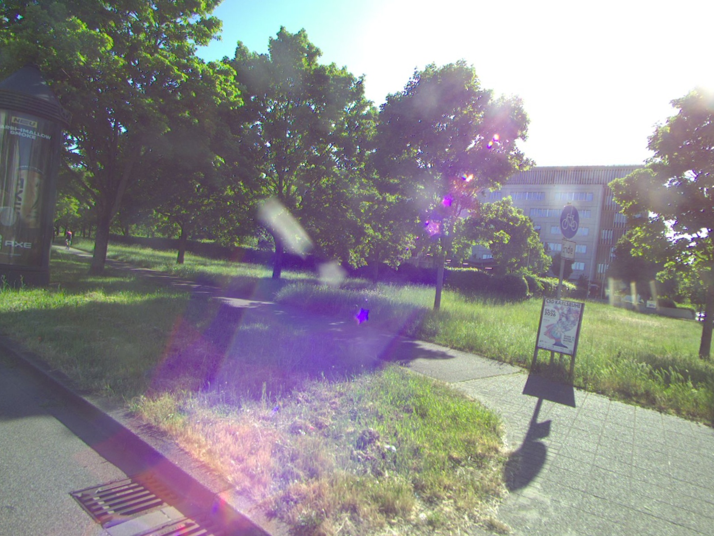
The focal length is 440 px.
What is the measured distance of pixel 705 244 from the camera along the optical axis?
15.0 metres

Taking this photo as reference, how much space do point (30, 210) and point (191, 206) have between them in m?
12.5

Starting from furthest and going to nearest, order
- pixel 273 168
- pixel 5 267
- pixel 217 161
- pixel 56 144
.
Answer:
pixel 273 168
pixel 217 161
pixel 56 144
pixel 5 267

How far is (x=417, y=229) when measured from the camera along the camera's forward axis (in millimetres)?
16165

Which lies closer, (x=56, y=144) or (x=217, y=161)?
(x=56, y=144)

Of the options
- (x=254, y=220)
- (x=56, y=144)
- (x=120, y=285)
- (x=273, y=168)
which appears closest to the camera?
(x=56, y=144)

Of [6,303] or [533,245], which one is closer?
[6,303]

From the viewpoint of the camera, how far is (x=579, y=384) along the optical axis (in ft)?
21.4

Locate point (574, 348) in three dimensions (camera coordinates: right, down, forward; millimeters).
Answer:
(3701, 1303, 7223)

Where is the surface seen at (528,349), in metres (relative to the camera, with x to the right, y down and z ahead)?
(3.20, 1.47, 8.01)

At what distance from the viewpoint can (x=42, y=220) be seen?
1120 centimetres

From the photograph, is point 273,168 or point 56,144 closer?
point 56,144

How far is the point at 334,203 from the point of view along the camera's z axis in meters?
24.7

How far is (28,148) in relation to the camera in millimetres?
10825

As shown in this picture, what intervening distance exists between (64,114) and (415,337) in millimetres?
10014

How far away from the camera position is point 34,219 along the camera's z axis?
11.0 meters

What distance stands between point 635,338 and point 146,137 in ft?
67.2

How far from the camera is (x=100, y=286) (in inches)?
485

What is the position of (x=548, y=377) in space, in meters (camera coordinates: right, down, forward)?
(3.14, 1.72, 6.99)

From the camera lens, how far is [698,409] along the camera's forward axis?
5.78 m

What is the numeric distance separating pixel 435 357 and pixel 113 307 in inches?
235

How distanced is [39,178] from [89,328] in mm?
6481

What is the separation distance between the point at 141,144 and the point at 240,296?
6134mm
